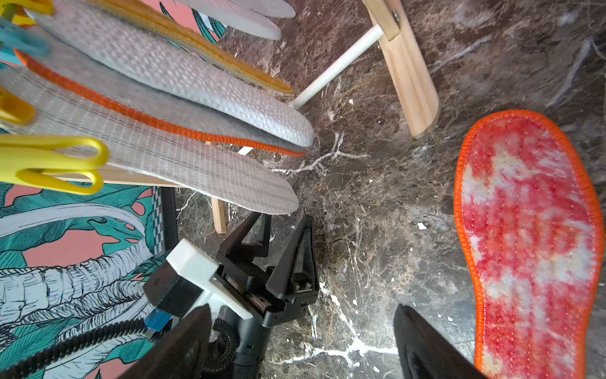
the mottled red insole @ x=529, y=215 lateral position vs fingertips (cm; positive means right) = 17
